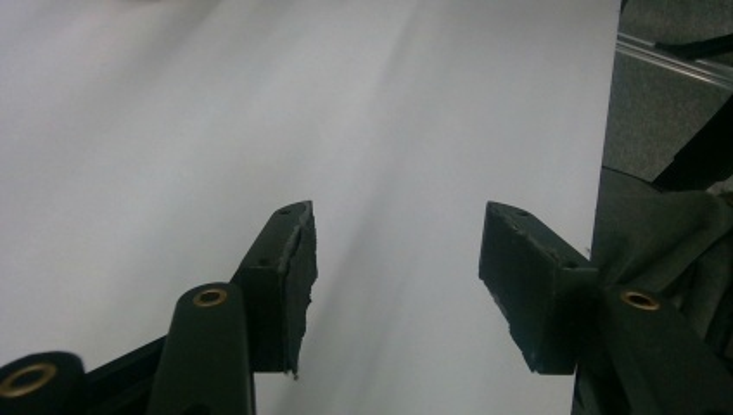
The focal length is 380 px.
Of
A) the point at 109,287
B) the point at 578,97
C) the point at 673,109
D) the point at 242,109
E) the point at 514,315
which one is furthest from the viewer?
the point at 673,109

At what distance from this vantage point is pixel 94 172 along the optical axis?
0.20 metres

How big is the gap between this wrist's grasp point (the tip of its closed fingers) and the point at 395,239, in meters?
0.09

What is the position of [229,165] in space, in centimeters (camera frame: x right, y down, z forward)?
(-7.6, -2.4, 20.7)

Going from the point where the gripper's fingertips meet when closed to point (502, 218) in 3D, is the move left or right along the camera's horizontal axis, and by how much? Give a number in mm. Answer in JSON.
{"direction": "right", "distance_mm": 24}

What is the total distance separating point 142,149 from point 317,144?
3.78 inches

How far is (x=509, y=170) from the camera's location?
22.0 centimetres

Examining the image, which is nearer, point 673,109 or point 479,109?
point 479,109

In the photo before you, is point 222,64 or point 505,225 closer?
point 505,225

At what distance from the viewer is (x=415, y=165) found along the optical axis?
0.22 metres

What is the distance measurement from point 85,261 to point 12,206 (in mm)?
51

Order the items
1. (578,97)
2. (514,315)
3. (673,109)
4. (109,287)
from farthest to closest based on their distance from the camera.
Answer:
(673,109), (578,97), (109,287), (514,315)

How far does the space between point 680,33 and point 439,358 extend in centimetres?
173.6

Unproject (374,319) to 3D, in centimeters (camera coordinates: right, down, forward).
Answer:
(0.4, 5.4, 18.1)

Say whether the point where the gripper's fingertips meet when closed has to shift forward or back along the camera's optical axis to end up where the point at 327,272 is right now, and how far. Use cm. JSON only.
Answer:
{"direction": "forward", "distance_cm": 7.5}

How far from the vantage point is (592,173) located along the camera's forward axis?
0.22 metres

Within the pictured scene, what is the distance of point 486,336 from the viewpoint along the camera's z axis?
18.3 centimetres

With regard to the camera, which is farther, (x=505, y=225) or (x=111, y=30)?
(x=111, y=30)

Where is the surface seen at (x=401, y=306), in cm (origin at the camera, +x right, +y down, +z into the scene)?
(1.7, 4.9, 18.5)

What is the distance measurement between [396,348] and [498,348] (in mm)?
50

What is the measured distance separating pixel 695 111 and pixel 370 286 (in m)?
1.49

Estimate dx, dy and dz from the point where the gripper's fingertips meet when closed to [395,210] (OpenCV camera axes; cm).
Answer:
(0.6, -0.6, 9.1)

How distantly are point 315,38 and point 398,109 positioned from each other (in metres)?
0.08

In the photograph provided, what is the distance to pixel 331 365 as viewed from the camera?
0.17 metres

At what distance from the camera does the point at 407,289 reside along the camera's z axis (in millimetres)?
188

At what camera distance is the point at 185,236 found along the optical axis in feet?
0.62

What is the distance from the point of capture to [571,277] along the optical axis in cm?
7.0
